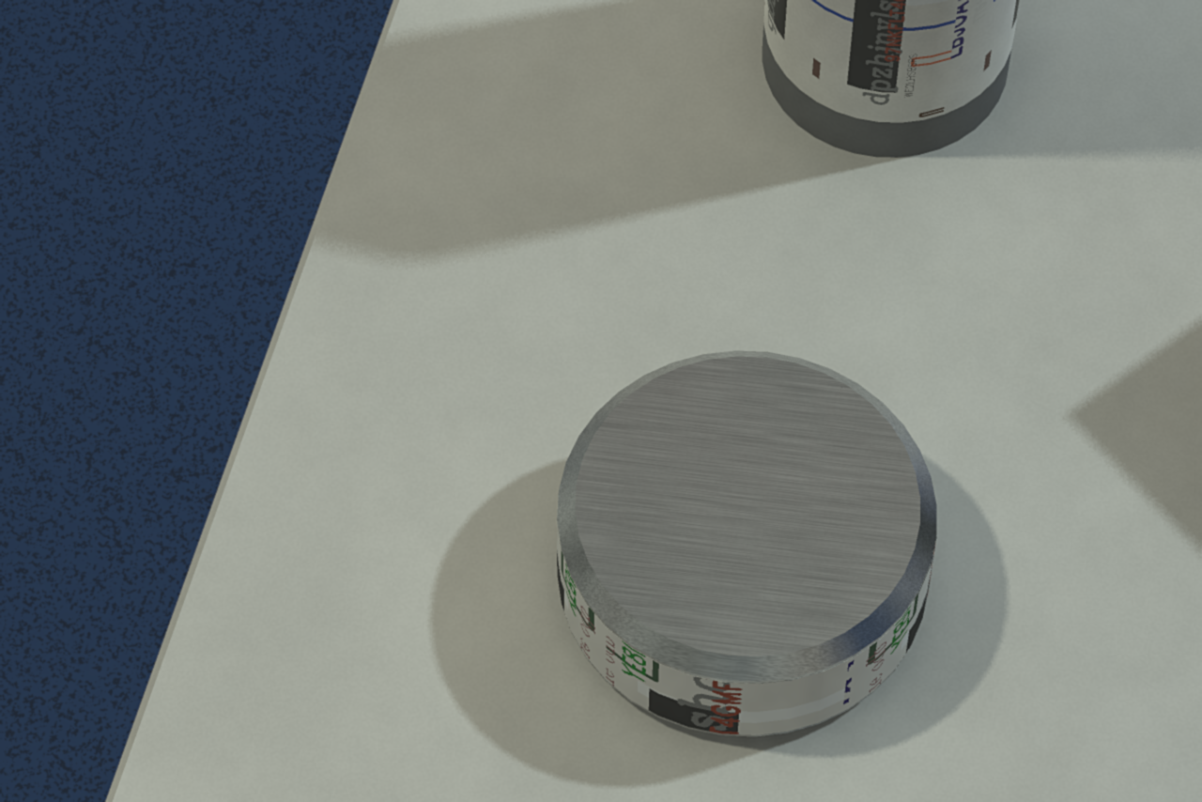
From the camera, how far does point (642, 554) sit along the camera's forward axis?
88.5 centimetres

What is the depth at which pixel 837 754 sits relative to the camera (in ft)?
2.950

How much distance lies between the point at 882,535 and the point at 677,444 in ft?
0.167

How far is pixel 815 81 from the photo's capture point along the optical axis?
0.967 metres

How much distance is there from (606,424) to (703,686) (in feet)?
0.216

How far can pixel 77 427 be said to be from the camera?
1.936 metres

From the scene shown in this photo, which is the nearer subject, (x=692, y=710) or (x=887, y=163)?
(x=692, y=710)

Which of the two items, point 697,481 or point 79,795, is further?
point 79,795

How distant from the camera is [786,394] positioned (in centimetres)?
90.7

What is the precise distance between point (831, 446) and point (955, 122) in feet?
0.380

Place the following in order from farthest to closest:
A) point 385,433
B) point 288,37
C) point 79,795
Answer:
point 288,37, point 79,795, point 385,433

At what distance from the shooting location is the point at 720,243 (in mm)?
970

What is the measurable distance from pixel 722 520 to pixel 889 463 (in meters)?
0.040

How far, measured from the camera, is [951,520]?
0.930 meters

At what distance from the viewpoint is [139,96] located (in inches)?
80.24

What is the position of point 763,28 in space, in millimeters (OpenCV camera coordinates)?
(40, -92, 990)

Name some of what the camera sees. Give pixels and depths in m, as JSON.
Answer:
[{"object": "can", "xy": [745, 543], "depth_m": 0.887}]

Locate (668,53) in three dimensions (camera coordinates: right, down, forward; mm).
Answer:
(17, -87, 1000)
